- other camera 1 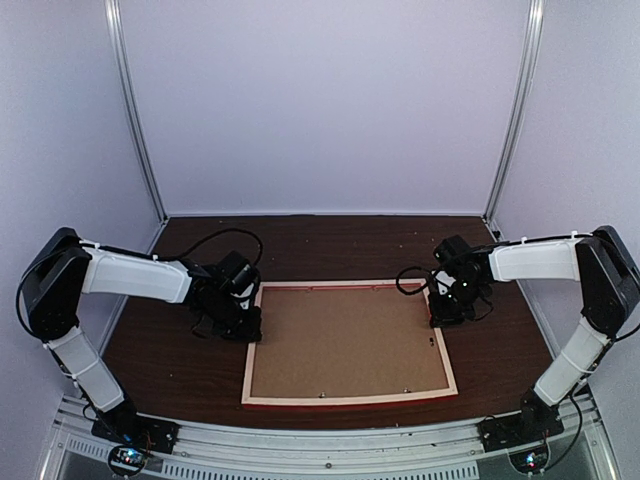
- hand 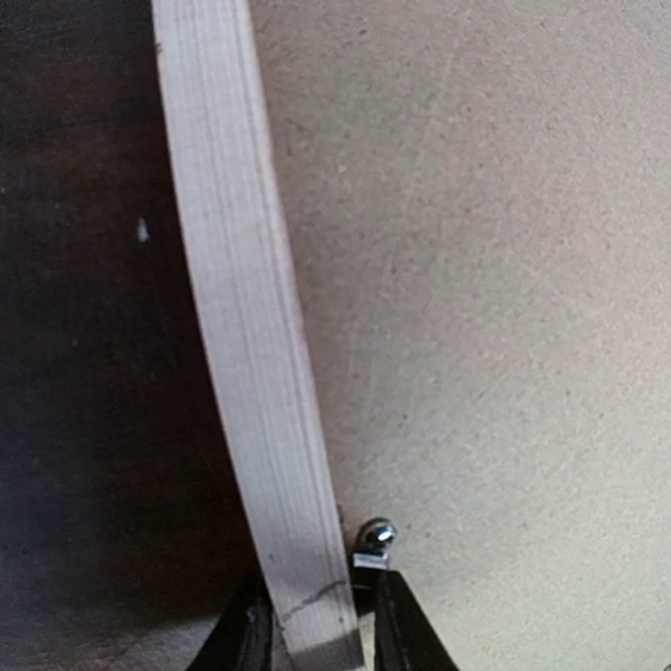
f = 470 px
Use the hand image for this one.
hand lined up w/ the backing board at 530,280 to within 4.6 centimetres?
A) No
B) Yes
A

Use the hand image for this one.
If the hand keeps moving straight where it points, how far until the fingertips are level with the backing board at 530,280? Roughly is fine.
2 centimetres

